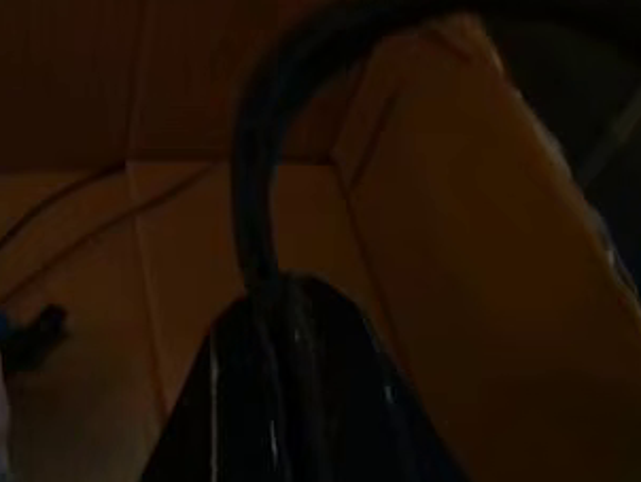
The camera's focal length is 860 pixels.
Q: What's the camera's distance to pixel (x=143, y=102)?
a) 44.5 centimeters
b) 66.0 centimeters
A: a
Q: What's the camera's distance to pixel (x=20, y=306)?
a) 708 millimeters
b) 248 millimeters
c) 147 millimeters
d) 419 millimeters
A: d
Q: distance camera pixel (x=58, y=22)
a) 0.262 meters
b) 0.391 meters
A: b
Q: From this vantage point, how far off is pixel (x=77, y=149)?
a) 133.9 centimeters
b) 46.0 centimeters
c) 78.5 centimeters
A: b
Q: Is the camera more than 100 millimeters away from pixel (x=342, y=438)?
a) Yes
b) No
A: b
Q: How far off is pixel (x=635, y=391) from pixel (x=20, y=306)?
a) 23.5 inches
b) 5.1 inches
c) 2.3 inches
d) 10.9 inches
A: d
